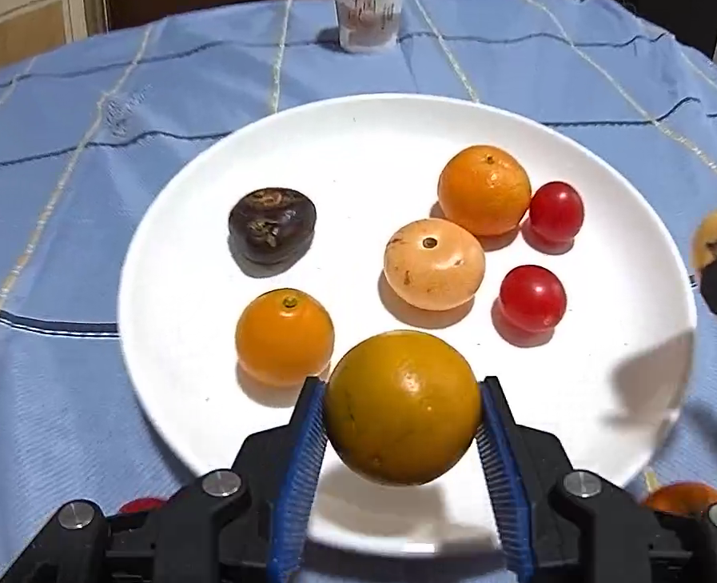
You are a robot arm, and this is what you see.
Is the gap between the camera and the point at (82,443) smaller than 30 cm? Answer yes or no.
yes
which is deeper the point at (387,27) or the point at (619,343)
point at (387,27)
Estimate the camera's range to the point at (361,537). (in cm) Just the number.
12.9
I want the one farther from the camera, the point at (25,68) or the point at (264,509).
point at (25,68)
